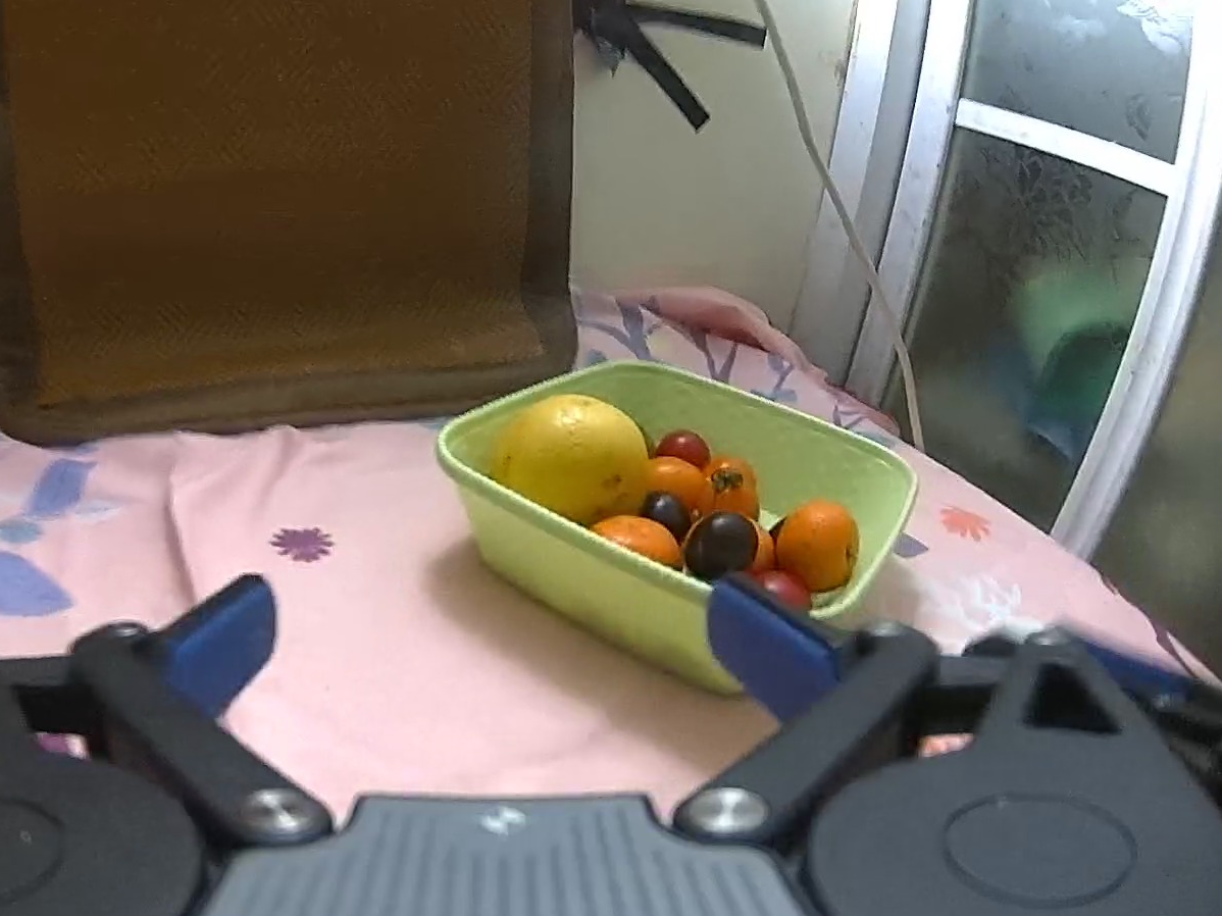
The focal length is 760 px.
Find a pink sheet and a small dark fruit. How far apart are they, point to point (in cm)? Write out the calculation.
Pink sheet: pixel (412, 675), depth ≈ 24.3 cm
Small dark fruit: pixel (718, 546), depth ≈ 25.6 cm
Gap across the image ≈ 11.3 cm
Depth gap = 25.6 − 24.3 = 1.3 cm
Straight-line distance = √(gap across the image² + depth gap²) = √(11.3² + 1.3²) = 11.4 cm
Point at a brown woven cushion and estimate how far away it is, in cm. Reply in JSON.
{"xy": [265, 104], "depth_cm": 39.1}
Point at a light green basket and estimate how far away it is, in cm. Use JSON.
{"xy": [645, 606], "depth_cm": 23.9}
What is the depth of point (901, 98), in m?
0.543
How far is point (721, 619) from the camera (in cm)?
12.9
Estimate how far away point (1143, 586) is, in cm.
37.6
